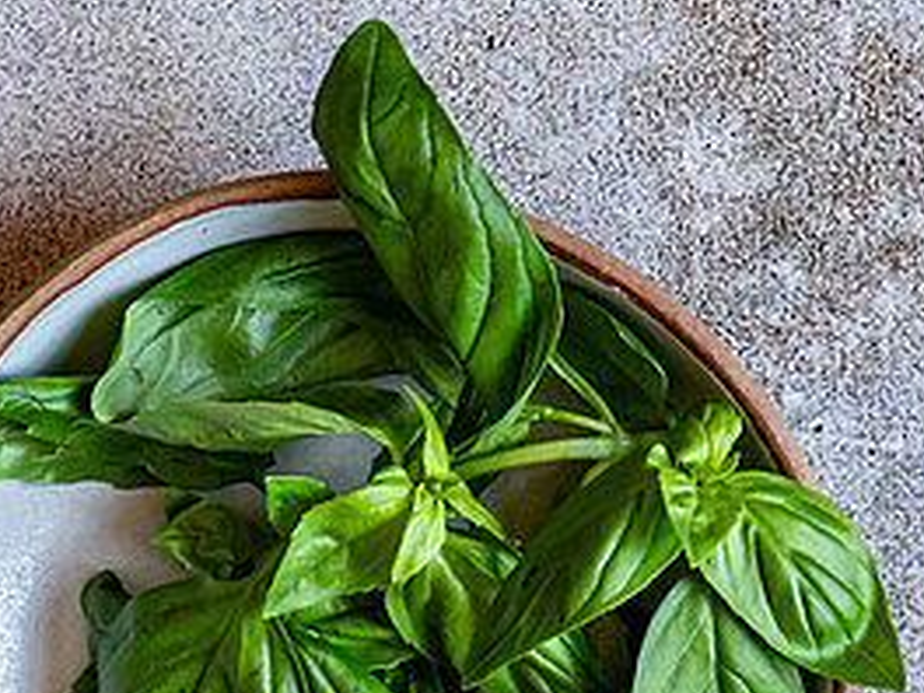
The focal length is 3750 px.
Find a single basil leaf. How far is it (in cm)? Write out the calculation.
Position in the image: (435, 222)
Endpoints: (344, 43), (530, 390)
Size in the image = √((530 − 344)² + (390 − 43)²) = 394 px
Real size ≈ 6.4 cm
Depth = focal length × real size ÷ size in the image = 3750 × 6.4 ÷ 394 = 60.9 cm
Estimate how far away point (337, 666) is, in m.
0.603
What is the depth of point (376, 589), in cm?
60.6
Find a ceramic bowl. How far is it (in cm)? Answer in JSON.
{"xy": [26, 649], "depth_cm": 65.3}
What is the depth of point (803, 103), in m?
0.691
